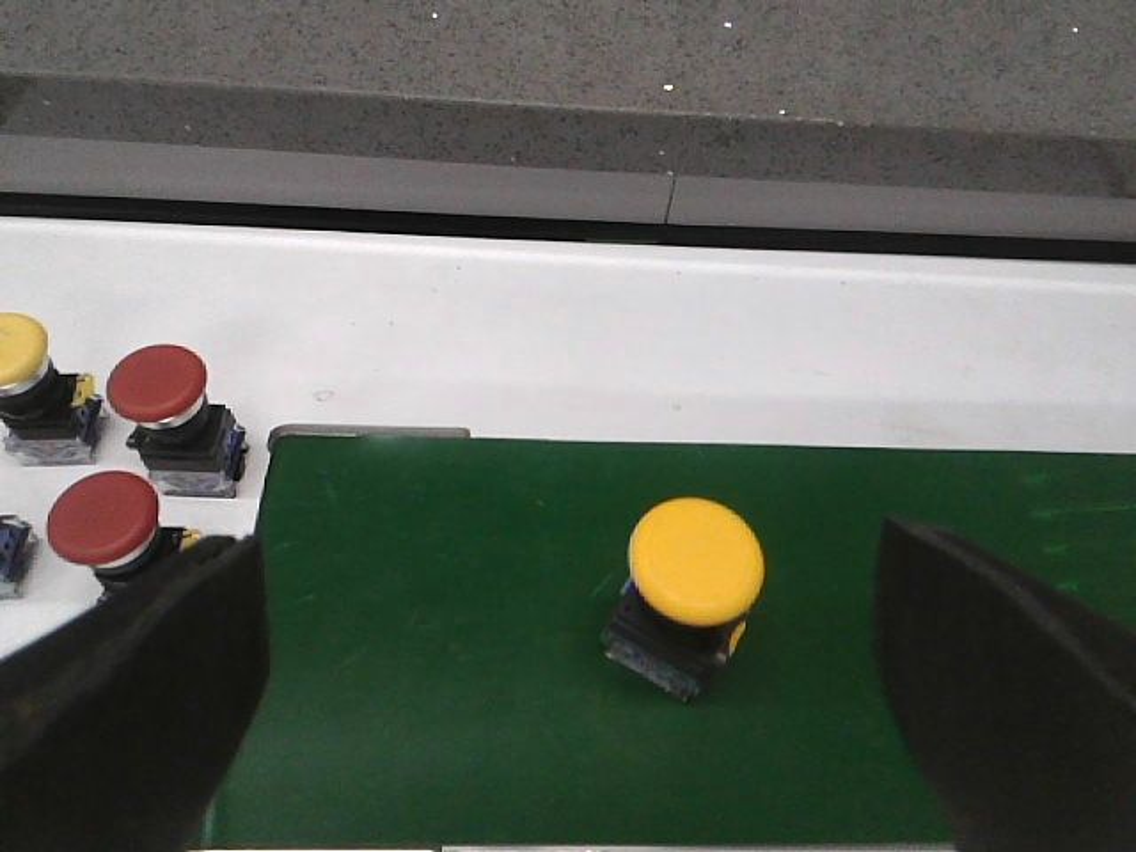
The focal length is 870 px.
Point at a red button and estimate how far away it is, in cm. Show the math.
Location: (103, 515)
Endpoints: (102, 473), (102, 563)
Size in the image = 563 - 473 = 90 px
True size: about 3.4 cm
Distance from the camera = focal length * true size / size in the image = 870 * 3.4 / 90 = 32.9 cm
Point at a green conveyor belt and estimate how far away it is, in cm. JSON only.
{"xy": [448, 705], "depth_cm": 28.8}
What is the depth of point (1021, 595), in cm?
8.0
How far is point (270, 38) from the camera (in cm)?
45.1
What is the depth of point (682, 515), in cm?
25.7
